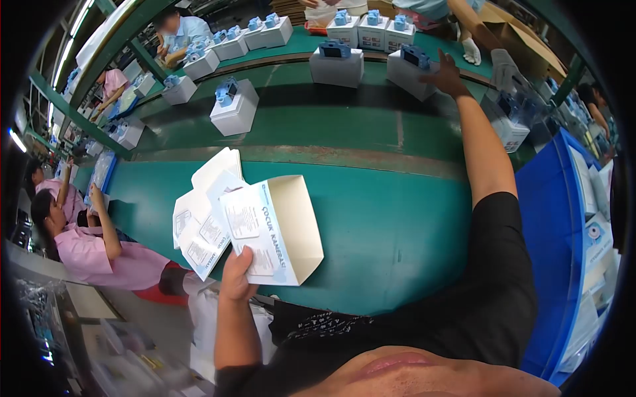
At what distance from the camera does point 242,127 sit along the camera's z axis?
0.51 metres

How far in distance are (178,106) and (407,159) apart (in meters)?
0.96

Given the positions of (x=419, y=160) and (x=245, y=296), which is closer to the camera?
(x=245, y=296)

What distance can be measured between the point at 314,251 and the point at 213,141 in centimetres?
46.0

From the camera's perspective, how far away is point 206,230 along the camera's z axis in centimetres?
41.4

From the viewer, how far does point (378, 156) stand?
1.440 ft

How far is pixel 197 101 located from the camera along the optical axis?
68.3 cm

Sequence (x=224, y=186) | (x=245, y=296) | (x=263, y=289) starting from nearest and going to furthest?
1. (x=245, y=296)
2. (x=263, y=289)
3. (x=224, y=186)

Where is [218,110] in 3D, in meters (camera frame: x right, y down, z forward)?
(-0.266, -0.251, 0.467)

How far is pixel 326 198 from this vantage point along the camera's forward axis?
42.6 centimetres

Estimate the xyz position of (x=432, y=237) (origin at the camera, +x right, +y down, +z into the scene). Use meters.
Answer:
(0.237, 0.072, 0.363)

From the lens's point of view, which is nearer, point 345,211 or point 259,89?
point 345,211

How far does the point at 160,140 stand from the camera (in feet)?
2.10

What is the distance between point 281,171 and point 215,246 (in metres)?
0.23

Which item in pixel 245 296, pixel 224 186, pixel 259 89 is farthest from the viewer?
pixel 259 89

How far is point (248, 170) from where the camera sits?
18.96 inches

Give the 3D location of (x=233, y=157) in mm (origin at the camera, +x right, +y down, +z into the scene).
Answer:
(-214, -115, 489)

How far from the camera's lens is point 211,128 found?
59.5 centimetres

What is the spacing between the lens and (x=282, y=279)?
0.27 metres

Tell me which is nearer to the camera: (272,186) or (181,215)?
(272,186)

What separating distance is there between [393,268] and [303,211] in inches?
8.19

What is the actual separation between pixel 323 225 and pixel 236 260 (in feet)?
0.65

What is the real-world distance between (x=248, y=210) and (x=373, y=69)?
589 mm
